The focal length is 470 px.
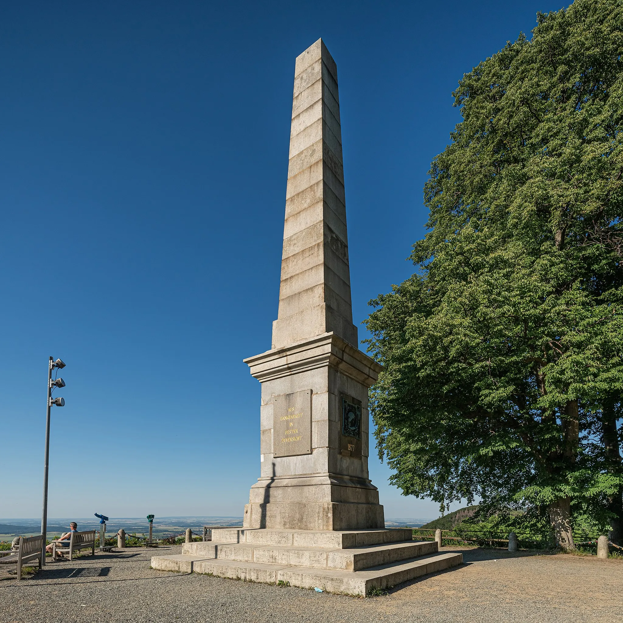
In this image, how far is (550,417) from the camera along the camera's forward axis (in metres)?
16.8

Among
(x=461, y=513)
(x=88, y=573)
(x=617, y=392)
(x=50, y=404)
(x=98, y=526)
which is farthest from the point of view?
(x=461, y=513)

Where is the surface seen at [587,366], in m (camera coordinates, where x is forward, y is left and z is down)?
(13.55, -8.01, 1.58)

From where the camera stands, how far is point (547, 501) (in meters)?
15.3

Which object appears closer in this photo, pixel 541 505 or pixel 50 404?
pixel 50 404

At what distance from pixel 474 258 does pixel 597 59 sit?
10.2 meters

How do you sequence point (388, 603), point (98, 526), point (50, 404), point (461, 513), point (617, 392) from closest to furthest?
point (388, 603), point (50, 404), point (617, 392), point (98, 526), point (461, 513)

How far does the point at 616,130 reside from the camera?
58.1ft

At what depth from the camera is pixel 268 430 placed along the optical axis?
35.3 feet

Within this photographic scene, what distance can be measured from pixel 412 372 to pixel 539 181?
8.16 m

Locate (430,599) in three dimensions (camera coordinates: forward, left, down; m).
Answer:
(6.77, -1.73, 4.17)

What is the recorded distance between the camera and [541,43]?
20016 millimetres

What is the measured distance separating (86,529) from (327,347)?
11.1m

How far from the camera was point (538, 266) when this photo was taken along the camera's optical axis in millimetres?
15031

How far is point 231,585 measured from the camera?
24.5 feet

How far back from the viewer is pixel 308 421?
32.6 feet

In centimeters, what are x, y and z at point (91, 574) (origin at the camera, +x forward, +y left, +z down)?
(967, 456, 544)

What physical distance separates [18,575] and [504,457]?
17.0m

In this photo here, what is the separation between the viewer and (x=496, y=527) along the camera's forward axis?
2089 centimetres

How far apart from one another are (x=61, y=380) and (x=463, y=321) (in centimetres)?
1219

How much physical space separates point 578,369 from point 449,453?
755 cm

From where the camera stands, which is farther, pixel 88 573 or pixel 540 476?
pixel 540 476

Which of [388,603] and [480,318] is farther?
[480,318]
